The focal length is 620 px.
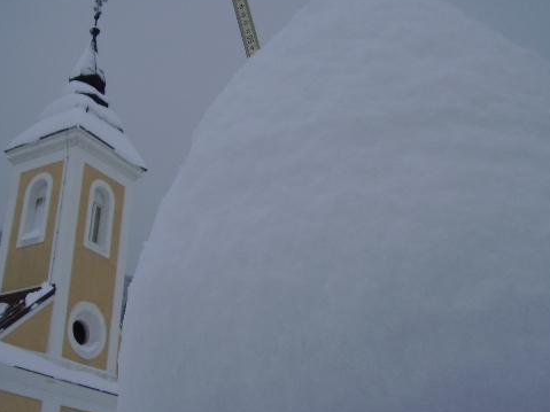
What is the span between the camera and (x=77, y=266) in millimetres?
14019

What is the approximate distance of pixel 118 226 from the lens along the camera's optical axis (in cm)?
1578

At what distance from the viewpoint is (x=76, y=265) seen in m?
14.0

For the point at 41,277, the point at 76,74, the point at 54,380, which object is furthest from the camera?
the point at 76,74

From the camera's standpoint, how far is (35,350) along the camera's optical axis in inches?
480

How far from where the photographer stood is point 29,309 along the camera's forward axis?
40.2ft

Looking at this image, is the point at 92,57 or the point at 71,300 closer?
the point at 71,300

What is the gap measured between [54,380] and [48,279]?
268 cm

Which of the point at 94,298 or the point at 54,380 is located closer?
the point at 54,380

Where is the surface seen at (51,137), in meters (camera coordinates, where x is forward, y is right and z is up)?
(15.21, -5.51, 1.69)

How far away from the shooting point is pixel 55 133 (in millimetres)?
15150

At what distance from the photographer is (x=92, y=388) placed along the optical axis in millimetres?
12294

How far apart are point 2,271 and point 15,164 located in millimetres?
3040

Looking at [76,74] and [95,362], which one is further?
[76,74]

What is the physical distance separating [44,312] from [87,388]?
71.5 inches

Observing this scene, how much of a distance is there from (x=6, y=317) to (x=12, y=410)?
197 cm

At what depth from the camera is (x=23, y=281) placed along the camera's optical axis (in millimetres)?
14123

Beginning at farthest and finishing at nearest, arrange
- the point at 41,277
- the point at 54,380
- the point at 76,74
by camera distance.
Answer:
1. the point at 76,74
2. the point at 41,277
3. the point at 54,380

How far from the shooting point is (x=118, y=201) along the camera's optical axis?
52.5 feet

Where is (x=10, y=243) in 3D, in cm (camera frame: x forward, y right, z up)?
(1496, -642, -92)

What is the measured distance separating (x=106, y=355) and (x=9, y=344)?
268 centimetres

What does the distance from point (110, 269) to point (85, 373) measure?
2.95 metres

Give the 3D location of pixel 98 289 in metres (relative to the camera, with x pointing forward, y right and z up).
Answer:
(14.40, -4.14, -1.97)
